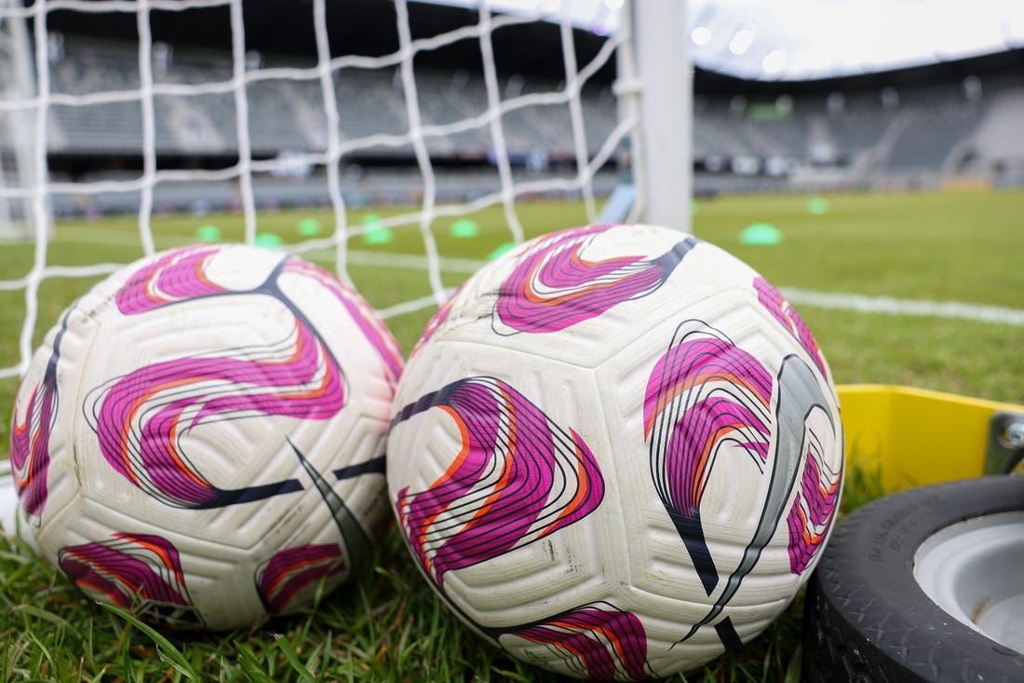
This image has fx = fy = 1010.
Now find how far the soccer ball located at (614, 454) is from point (178, 433).
About 23.5 cm, straight-line.
How much is the distance from point (652, 268) to point (598, 264)?
Straight line: 2.7 cm.
What's the camera depth reading for the soccer ball located at (614, 454)?
Roughly 46.6 cm from the viewpoint.
Guess how far point (598, 264) is from the lens.
Maybe 51.4 cm.
What distance is point (652, 268) from the camera at?
Estimated at 51.1 cm.
Depth of point (616, 512) from the viewer?
Its depth is about 46.5 cm.
